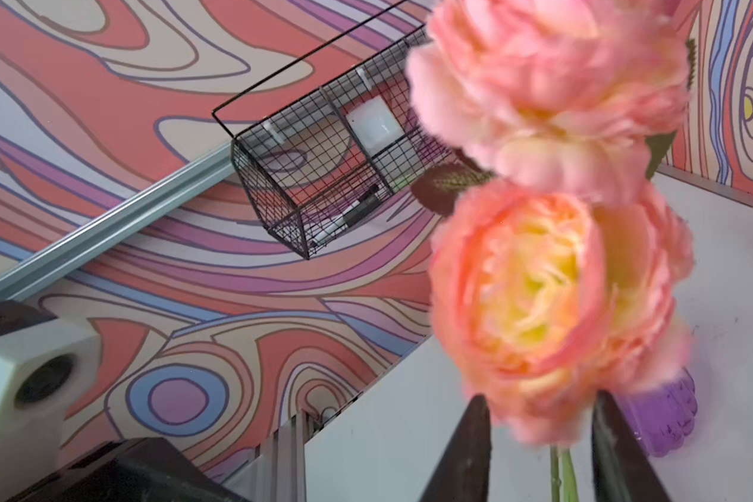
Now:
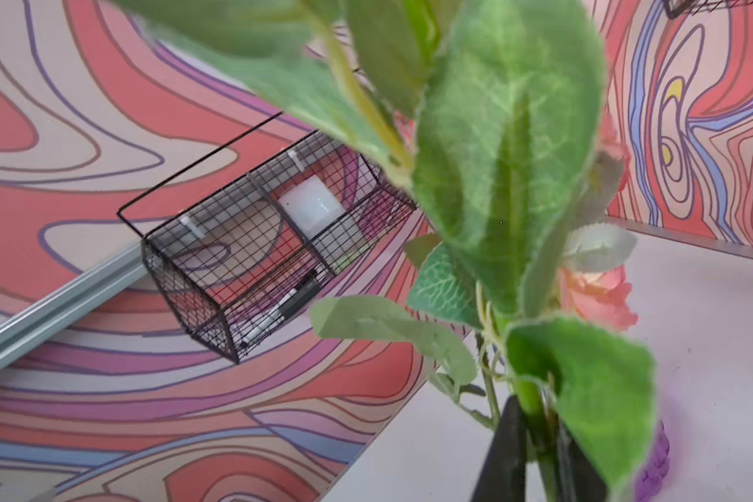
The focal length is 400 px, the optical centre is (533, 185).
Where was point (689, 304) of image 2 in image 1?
[745, 272]
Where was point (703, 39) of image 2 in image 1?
out of view
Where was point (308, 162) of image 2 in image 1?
[375, 81]
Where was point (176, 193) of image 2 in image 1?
[260, 100]
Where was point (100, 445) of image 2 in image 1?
[208, 306]
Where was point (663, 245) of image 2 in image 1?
[728, 206]
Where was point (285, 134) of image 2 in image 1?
[355, 51]
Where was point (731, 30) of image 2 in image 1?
out of view
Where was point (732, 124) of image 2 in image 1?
out of view
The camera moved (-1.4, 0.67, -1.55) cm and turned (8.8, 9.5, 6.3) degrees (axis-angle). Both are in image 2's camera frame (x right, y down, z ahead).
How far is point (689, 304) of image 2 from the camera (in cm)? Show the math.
In image 1: (745, 272)
Lens distortion: small, but non-square pixels can throw off triangulation
Depth ≈ 55.4 cm
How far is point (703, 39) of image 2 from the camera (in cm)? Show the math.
In image 1: out of view, so can't triangulate
Depth ≈ 49.7 cm
